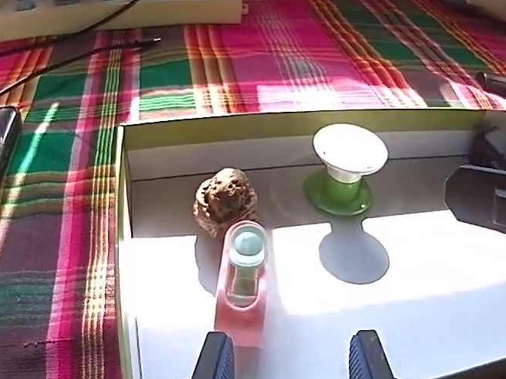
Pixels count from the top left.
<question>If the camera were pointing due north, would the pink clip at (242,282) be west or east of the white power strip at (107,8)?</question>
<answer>east</answer>
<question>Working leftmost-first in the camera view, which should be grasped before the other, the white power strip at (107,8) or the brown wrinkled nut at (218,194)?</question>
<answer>the white power strip</answer>
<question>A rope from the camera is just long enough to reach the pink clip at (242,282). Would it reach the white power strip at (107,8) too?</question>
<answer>no</answer>
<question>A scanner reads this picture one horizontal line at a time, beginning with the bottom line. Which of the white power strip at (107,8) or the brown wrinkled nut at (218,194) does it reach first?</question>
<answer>the brown wrinkled nut</answer>
